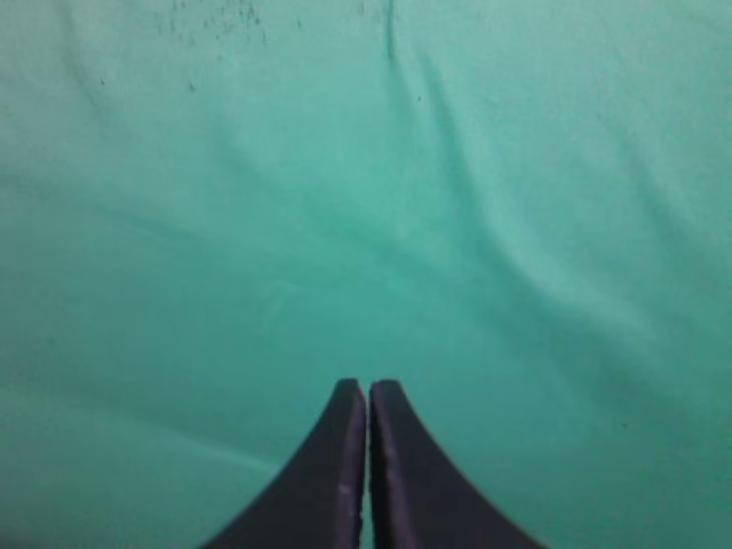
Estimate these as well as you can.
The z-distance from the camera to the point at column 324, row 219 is 28 cm.
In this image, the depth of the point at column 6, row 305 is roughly 27 cm.
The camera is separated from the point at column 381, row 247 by 28 cm.
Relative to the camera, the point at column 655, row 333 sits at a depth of 27 cm.
